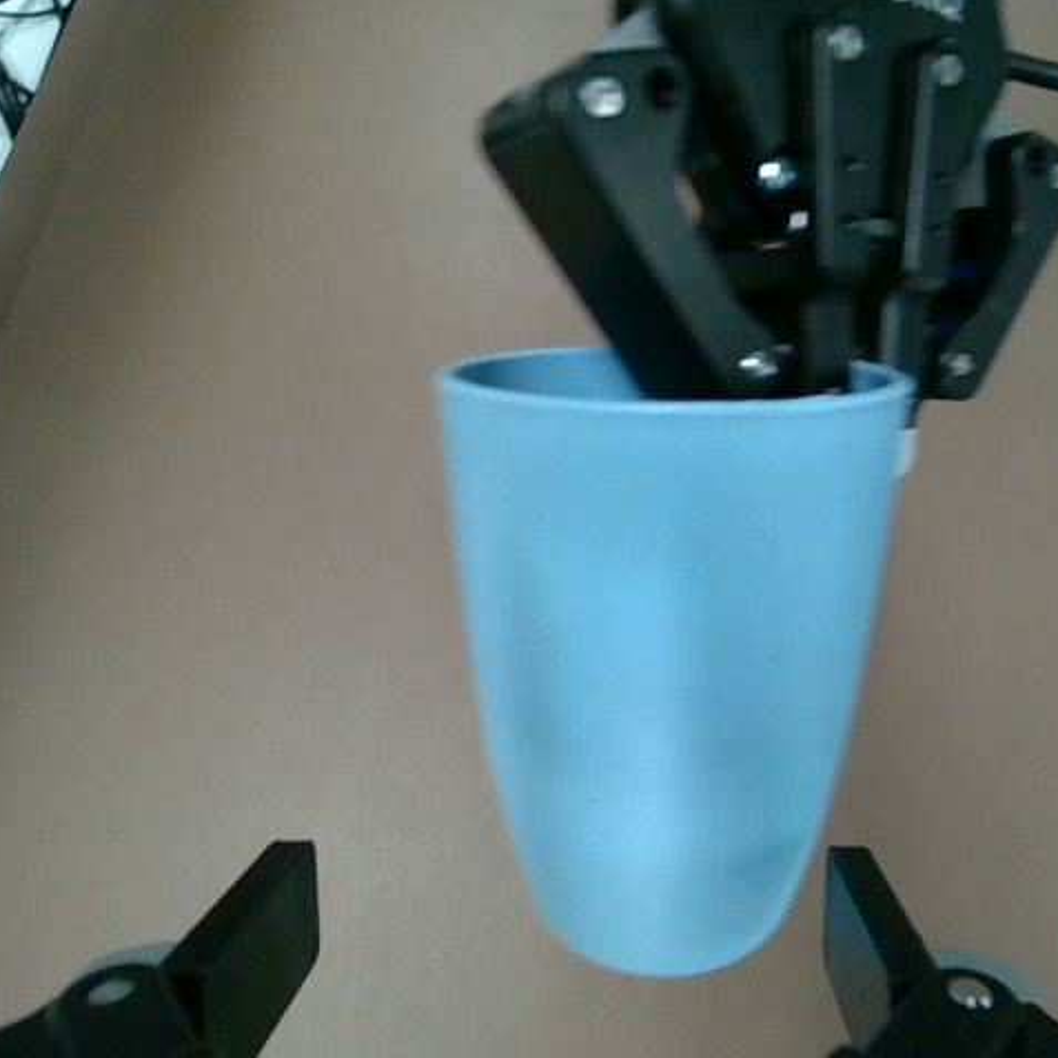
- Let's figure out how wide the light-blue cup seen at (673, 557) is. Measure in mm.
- roughly 76 mm
